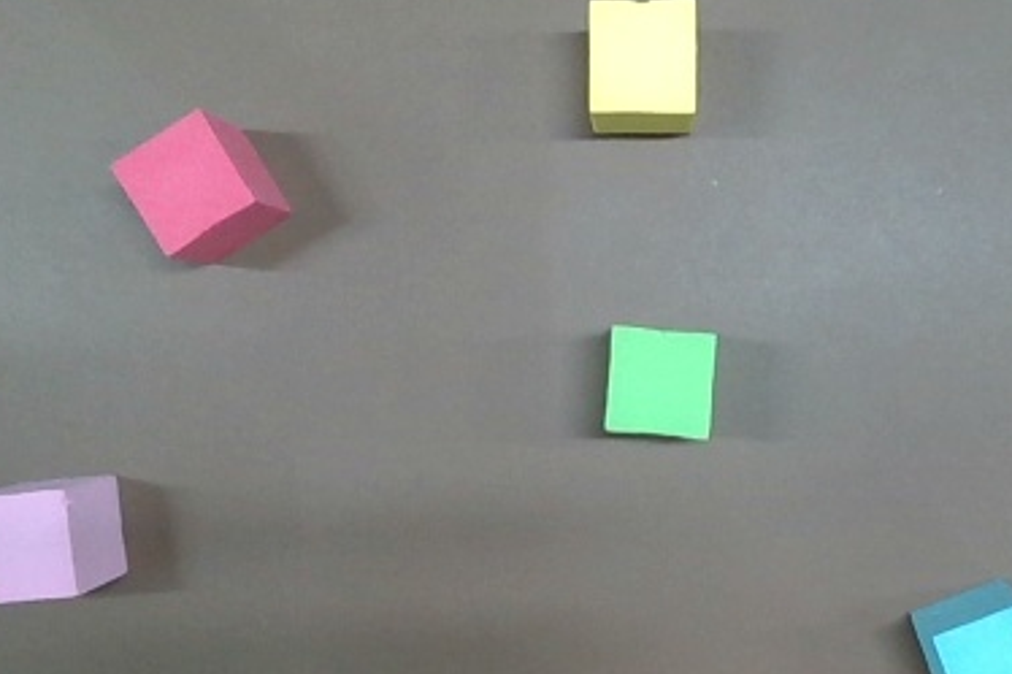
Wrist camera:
For the pale pink block at (41,537) to be centred across the width of the image, it must move to the right.
The side of the image the pale pink block at (41,537) must move toward to reach the green block at (661,369) is the right.
Along the image's vertical axis, the pale pink block at (41,537) is displaced from the green block at (661,369) in this direction: down.
